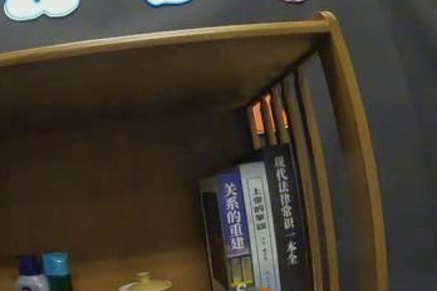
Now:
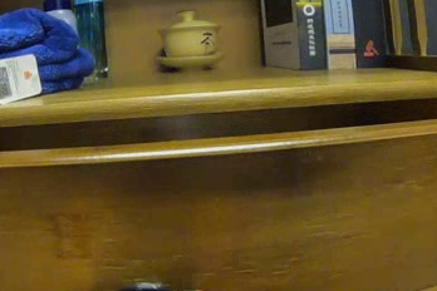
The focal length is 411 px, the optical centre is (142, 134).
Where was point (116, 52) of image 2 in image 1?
out of view
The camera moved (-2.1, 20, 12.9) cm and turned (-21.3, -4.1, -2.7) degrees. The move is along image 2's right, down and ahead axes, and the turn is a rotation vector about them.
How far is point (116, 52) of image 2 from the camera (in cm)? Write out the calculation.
Same point in image 1: out of view, so can't triangulate
Depth by eye ≈ 61.9 cm
